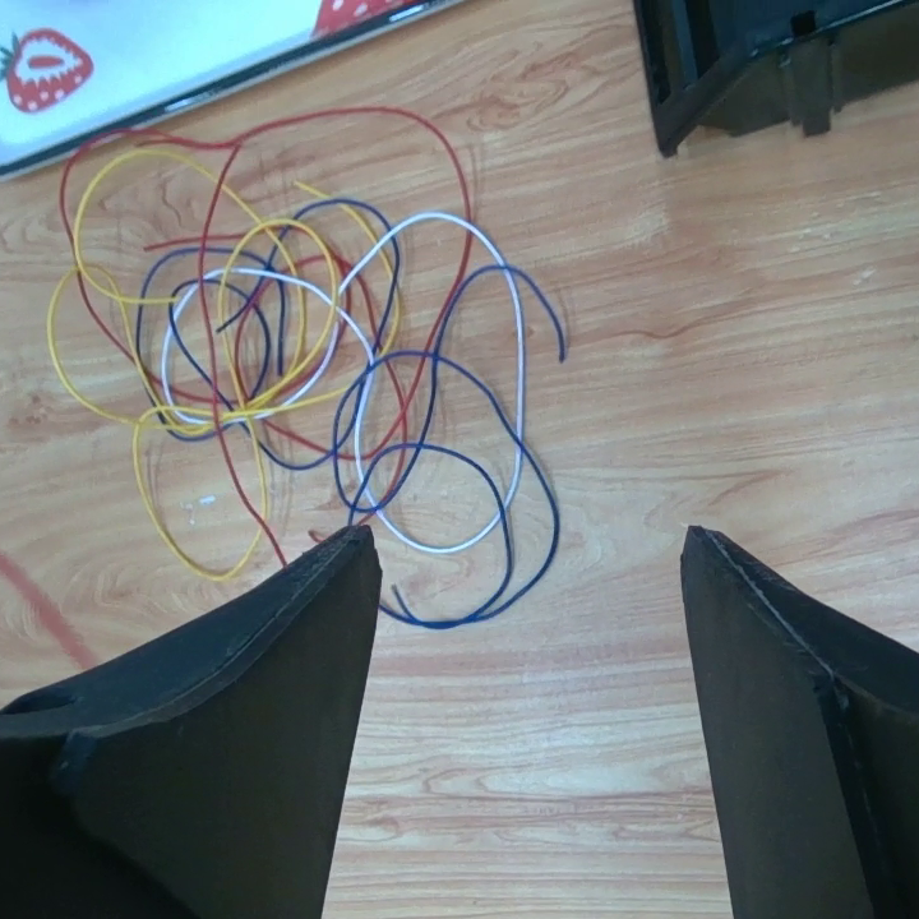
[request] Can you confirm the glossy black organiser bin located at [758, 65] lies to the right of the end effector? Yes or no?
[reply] yes
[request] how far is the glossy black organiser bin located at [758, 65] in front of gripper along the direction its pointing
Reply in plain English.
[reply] Roughly 0.185 m ahead of the tips.
